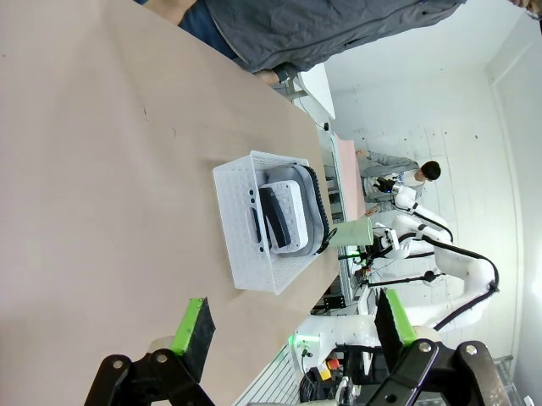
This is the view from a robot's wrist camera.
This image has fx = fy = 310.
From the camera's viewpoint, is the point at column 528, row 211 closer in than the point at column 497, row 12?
nope
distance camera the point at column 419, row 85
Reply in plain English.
3.2 m or so.
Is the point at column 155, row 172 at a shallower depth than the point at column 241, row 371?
yep
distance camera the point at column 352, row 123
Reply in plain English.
Depth: 3.6 m.
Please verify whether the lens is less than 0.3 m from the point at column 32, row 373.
yep
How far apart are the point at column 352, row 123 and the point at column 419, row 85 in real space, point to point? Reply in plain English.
roughly 1.0 m
